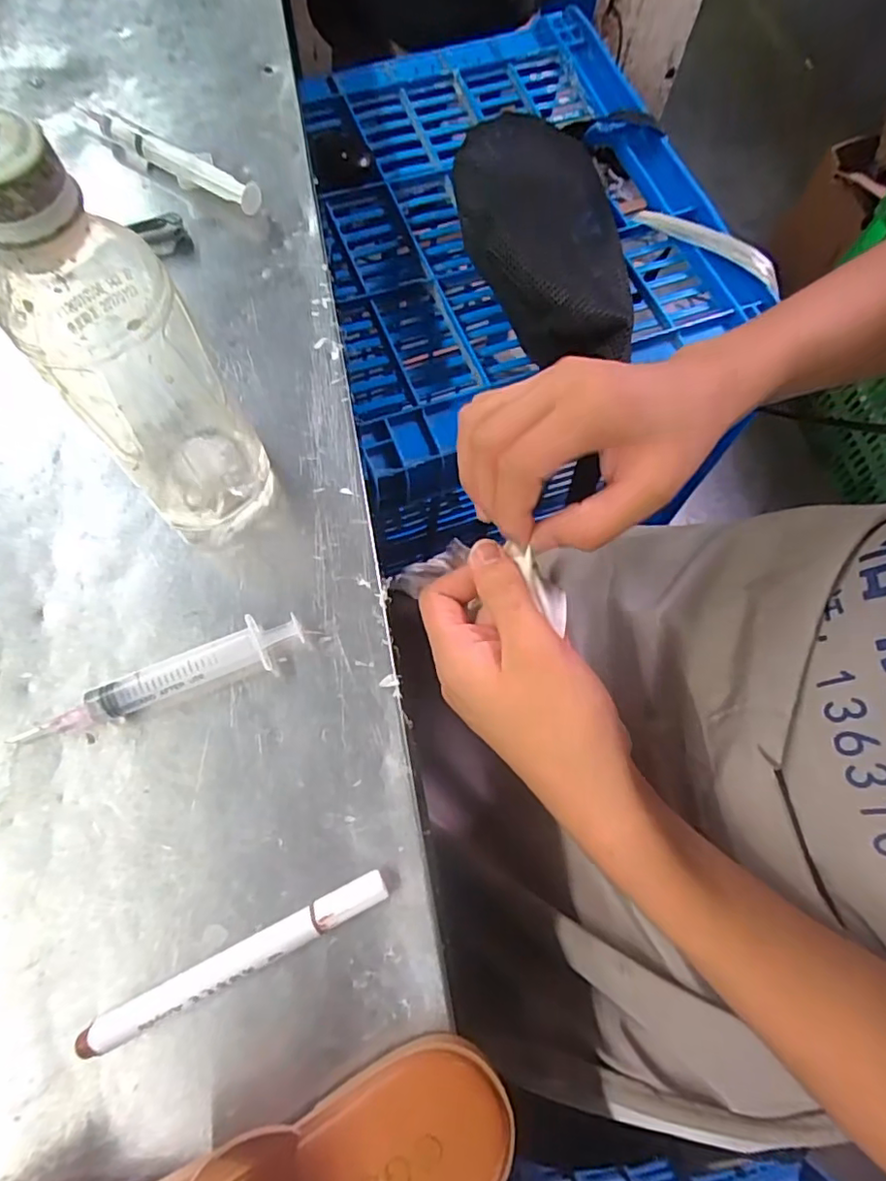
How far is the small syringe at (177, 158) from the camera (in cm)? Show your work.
Edge pixels: (75, 108), (262, 202)
Actual size across the view ≈ 13.6 cm
Apparent size = √((262 - 75)² + (202 - 108)²) = 209 px
Focal length ≈ 590 px
Distance from the camera = focal length · actual size / apparent size = 590 · 13.6 / 209 = 38.4 cm
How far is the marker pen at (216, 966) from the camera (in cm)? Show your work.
Edge pixels: (76, 1049), (385, 880)
Actual size across the view ≈ 14.3 cm
Apparent size = √((385 - 76)² + (1049 - 880)²) = 352 px
Distance from the camera = focal length · actual size / apparent size = 590 · 14.3 / 352 = 24.0 cm
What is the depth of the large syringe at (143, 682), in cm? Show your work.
Edge pixels: (7, 741), (305, 643)
Actual size across the view ≈ 14.5 cm
Apparent size = √((305 - 7)² + (741 - 643)²) = 314 px
Distance from the camera = focal length · actual size / apparent size = 590 · 14.5 / 314 = 27.2 cm
